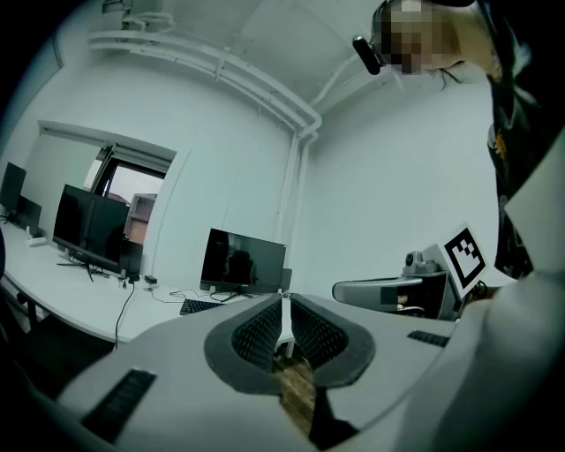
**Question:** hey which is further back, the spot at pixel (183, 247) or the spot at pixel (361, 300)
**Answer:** the spot at pixel (183, 247)

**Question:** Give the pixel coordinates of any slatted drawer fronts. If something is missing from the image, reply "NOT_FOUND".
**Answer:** NOT_FOUND

